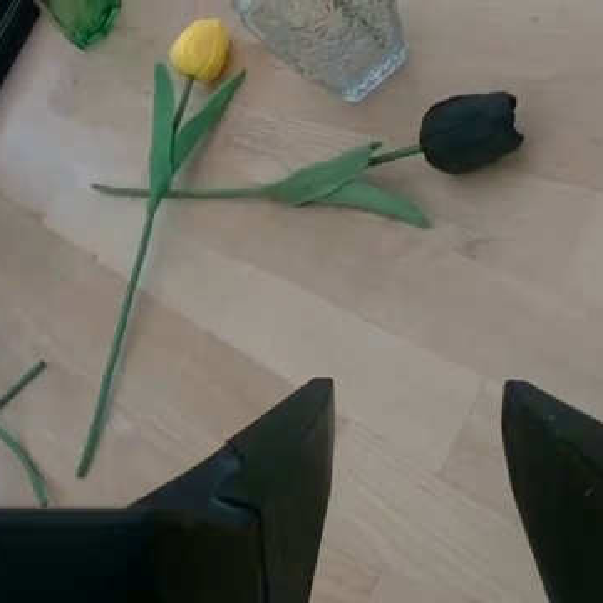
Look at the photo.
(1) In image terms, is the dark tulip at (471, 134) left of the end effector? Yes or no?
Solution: No
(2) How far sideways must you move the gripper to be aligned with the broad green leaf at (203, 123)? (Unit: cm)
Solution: Left by 12.5 centimeters
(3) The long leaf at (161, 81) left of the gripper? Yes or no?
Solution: Yes
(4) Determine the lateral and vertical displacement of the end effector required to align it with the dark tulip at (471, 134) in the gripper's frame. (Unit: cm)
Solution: Right by 3.4 centimeters and up by 4.2 centimeters
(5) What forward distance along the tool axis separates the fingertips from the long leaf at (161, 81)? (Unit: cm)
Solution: 29.9 centimeters
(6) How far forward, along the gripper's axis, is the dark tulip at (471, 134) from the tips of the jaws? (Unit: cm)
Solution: 15.7 centimeters
